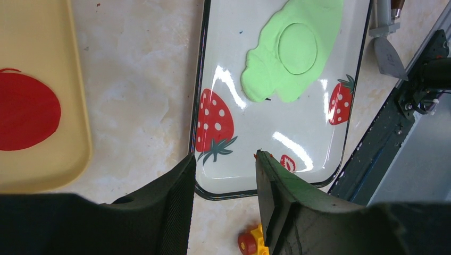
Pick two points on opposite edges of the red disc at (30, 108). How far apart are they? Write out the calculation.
Physical size: about 5.7 cm
Endpoints: (30, 76), (30, 146)
Size in the image = 146 - 76 = 70 px
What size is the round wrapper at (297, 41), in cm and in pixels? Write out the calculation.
Physical size: about 6.6 cm
Endpoints: (297, 23), (297, 74)
Size in the image = 74 - 23 = 51 px
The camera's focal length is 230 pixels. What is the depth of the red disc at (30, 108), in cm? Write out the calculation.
Distance from the camera = focal length * physical size / size in the image = 230 * 5.7 / 70 = 18.7 cm
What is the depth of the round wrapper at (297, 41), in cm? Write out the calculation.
Distance from the camera = focal length * physical size / size in the image = 230 * 6.6 / 51 = 29.8 cm
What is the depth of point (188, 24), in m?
0.237
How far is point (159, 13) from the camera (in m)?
0.222
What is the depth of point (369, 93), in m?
0.410
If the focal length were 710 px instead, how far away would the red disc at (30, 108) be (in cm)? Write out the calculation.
Distance from the camera = focal length * physical size / size in the image = 710 * 5.7 / 70 = 57.8 cm
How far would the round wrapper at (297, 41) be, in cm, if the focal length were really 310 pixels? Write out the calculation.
Distance from the camera = focal length * physical size / size in the image = 310 * 6.6 / 51 = 40.1 cm
